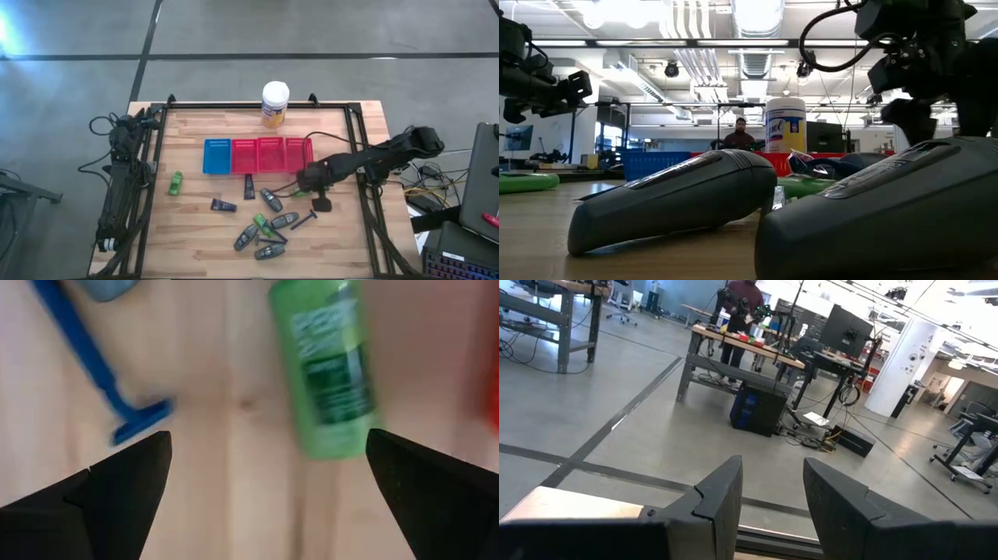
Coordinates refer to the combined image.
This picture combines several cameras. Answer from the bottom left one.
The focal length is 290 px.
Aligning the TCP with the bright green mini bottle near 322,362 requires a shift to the right.
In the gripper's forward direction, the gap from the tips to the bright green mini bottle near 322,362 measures 1.9 cm.
